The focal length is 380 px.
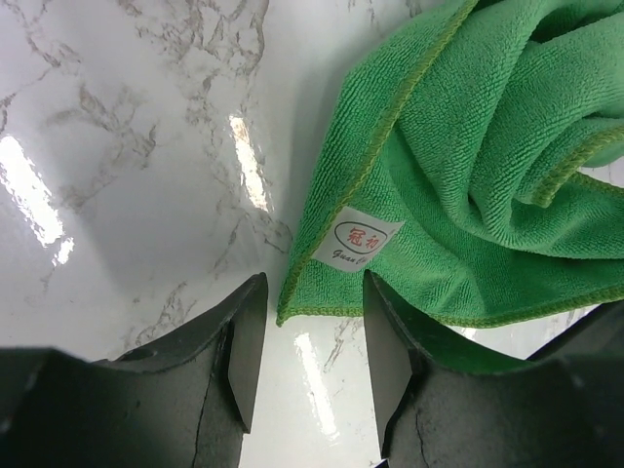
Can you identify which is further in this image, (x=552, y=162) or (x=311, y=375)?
(x=311, y=375)

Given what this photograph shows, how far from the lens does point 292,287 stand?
0.155m

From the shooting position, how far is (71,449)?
0.038m

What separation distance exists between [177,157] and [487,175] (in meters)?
0.111

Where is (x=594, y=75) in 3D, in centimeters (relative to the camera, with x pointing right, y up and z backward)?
(9.0, 5.2, -12.4)

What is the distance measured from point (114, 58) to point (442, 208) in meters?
0.136

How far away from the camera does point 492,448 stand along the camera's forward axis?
0.047 m

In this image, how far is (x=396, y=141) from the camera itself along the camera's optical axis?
6.15 inches

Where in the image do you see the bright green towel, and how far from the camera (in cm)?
[468,175], 14.5 cm

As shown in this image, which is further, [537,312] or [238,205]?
[537,312]

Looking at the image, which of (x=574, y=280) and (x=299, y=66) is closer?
(x=299, y=66)

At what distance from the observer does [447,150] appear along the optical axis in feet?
0.465

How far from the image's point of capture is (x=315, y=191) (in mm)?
146

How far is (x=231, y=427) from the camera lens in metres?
0.090

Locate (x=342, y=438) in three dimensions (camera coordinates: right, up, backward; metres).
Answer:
(0.014, -0.113, -0.212)

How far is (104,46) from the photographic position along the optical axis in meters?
0.114

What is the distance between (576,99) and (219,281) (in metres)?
0.142
